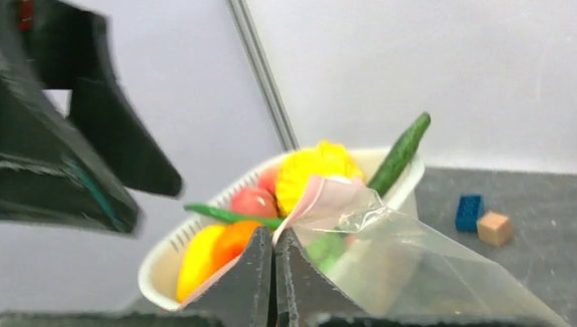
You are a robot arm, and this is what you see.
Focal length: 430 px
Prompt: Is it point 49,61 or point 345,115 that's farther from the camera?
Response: point 345,115

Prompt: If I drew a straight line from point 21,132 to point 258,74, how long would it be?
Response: 33.8 inches

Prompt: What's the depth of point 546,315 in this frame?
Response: 17.5 inches

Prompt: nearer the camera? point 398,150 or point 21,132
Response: point 21,132

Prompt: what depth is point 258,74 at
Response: 39.9 inches

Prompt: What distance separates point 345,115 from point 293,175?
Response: 15.0 inches

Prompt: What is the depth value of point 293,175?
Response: 23.3 inches

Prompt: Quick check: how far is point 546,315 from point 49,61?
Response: 19.6 inches

